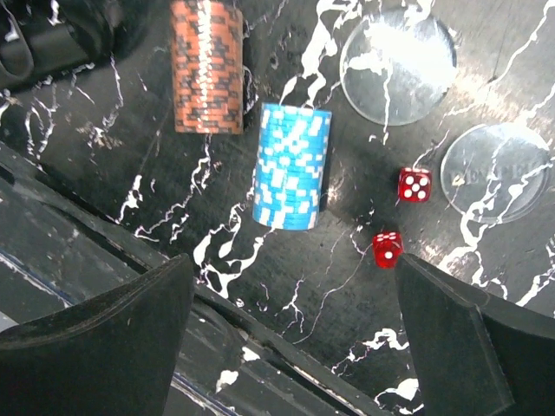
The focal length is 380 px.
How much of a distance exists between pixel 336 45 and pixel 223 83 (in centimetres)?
7.1

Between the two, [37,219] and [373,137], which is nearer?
[373,137]

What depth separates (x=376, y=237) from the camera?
23.6 cm

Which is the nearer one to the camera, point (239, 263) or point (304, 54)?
point (304, 54)

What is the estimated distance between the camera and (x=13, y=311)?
344 millimetres

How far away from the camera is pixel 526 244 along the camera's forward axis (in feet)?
0.710

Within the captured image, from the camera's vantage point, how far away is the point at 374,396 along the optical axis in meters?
0.270

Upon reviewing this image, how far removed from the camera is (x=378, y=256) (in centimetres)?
22.6

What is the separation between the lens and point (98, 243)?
1.011 ft

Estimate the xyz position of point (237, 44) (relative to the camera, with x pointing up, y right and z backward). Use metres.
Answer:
(0.091, -0.022, -0.212)

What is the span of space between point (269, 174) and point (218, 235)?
0.082 metres

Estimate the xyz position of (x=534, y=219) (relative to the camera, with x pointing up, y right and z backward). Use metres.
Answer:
(-0.007, 0.152, -0.212)

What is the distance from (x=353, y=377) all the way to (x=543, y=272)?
14.6 centimetres

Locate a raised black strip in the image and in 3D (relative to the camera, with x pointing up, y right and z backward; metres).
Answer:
(62, 226), at (-0.015, -0.174, -0.313)

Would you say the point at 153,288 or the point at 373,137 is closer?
the point at 153,288

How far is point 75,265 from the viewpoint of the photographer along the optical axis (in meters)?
0.318

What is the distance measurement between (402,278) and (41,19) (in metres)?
0.267

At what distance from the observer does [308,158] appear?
0.672ft
